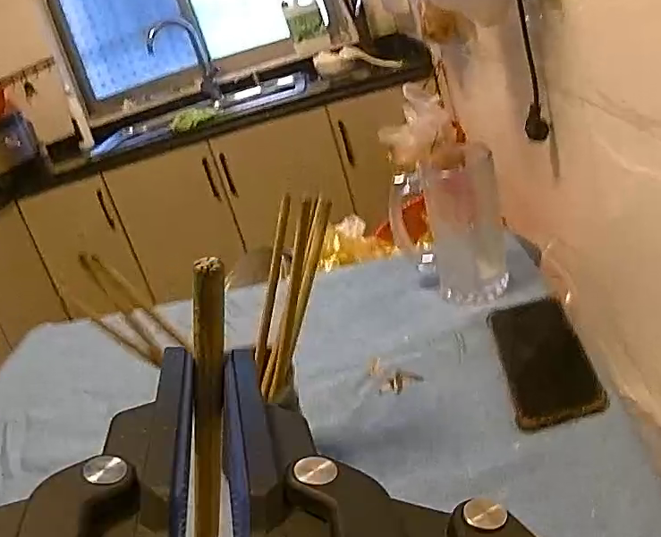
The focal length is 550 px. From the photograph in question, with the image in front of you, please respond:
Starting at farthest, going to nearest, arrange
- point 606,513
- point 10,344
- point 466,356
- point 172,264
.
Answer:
1. point 172,264
2. point 10,344
3. point 466,356
4. point 606,513

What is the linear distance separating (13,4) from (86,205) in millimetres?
1037

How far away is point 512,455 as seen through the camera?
1.276 feet

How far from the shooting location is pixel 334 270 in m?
0.71

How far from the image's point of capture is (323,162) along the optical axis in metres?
1.60

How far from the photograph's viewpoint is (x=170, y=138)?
1.56 m

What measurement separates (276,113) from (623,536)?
56.19 inches

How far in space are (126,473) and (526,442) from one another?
1.254ft

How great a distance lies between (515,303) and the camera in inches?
21.97

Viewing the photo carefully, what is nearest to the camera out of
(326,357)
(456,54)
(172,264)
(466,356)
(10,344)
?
(466,356)

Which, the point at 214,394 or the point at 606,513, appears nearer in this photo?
the point at 214,394

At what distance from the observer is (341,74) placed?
1.57 m

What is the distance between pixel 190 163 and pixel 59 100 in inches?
34.91

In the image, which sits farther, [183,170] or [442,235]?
[183,170]

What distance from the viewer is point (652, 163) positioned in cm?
47.3

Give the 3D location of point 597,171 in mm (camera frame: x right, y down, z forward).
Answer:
(335, -109, 618)

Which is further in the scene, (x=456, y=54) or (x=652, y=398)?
(x=456, y=54)

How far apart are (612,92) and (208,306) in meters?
0.55

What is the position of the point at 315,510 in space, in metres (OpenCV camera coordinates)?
(-0.001, 0.038, 0.081)

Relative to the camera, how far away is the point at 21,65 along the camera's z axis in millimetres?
1920

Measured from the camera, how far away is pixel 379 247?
3.565ft

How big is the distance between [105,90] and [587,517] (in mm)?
2323

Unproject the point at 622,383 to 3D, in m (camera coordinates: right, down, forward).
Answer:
(0.399, 0.157, 0.654)
